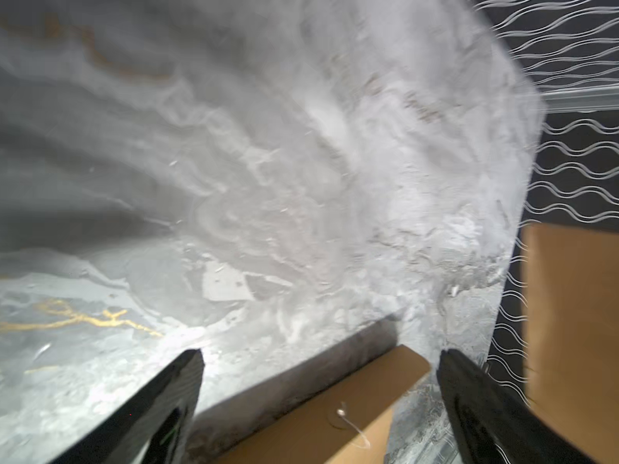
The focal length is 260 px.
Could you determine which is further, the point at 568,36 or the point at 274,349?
the point at 568,36

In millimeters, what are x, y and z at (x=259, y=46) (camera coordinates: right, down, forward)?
(-24, -85, 124)

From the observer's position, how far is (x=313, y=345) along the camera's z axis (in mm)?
204

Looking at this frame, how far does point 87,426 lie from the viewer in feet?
0.405

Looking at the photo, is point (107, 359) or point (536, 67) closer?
point (107, 359)

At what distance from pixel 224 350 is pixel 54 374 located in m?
0.069

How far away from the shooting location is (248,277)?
6.05 inches

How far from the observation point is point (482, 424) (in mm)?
77

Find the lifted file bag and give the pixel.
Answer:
(609, 341)

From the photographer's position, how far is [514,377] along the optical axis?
621 mm

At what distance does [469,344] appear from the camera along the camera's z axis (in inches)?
19.44

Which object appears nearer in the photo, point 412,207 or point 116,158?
point 116,158

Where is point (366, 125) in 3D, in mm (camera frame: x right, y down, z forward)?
(41, -72, 181)

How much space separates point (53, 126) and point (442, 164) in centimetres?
28.7

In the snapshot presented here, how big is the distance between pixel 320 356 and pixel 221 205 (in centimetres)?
14.4

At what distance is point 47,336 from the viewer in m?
0.106

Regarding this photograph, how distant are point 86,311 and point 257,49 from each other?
0.130 m

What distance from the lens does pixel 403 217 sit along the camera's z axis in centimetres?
24.0
